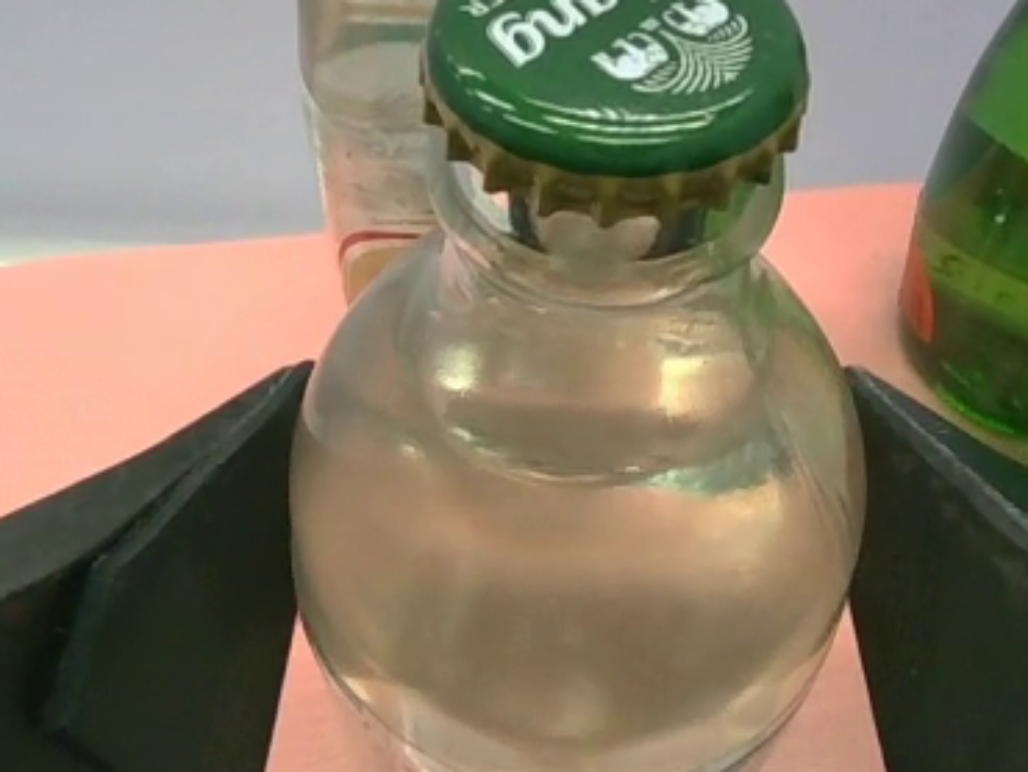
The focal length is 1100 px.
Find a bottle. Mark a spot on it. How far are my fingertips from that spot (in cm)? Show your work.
Where the fingertips would meet: at (570, 392), depth ≈ 14.9 cm
Bottle: at (579, 473), depth ≈ 9.8 cm
Forward = object depth - fingertip depth = 9.8 - 14.9 = -5.1 cm
Right of the fingertips ≈ 0.1 cm
Down from the fingertips ≈ 0.1 cm
Distance = √(forward² + right² + down²) = √((-5.1)² + 0.1² + 0.1²) = 5.1 cm
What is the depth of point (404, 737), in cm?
11.3
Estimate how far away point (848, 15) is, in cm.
62.3
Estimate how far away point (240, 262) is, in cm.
27.8
